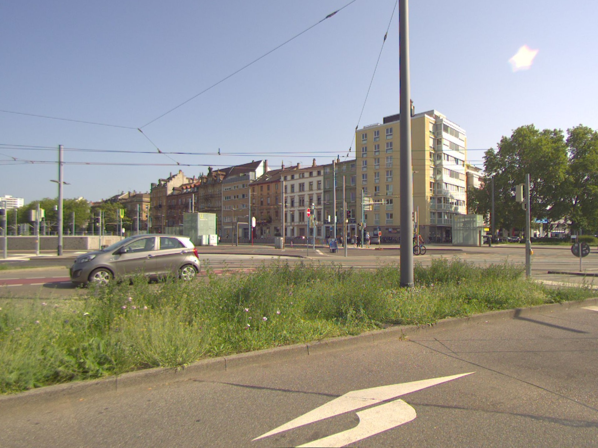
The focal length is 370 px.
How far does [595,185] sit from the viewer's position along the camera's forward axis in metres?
56.8

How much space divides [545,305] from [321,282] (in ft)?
14.2

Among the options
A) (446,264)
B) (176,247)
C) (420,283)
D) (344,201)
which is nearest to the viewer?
(420,283)

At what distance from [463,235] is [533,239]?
13.3 metres

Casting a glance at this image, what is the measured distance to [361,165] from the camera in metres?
76.5

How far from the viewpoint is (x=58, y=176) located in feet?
83.8

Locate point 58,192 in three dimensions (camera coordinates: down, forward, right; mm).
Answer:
(-2006, 25429, -16023)

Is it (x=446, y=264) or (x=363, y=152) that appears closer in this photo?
(x=446, y=264)

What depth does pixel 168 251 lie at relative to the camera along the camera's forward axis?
11443 millimetres

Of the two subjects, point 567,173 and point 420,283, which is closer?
point 420,283

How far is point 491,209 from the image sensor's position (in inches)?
2417

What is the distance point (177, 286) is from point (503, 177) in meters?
66.8

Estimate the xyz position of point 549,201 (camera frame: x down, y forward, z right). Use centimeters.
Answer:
(-422, 6749, 4765)

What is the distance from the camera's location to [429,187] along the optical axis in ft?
225

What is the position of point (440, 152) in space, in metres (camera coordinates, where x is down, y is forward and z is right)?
(-13.05, 68.91, 27.01)

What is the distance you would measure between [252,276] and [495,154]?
73.1m

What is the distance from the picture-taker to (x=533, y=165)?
56.6 m

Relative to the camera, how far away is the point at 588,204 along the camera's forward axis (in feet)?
192

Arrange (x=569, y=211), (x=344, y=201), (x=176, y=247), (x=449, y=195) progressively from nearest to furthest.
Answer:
(x=176, y=247) → (x=569, y=211) → (x=449, y=195) → (x=344, y=201)

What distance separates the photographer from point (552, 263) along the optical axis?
17.1m

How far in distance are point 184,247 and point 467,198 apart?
6500 cm

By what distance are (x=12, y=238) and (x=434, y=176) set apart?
63759 millimetres

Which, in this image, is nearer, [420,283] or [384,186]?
[420,283]
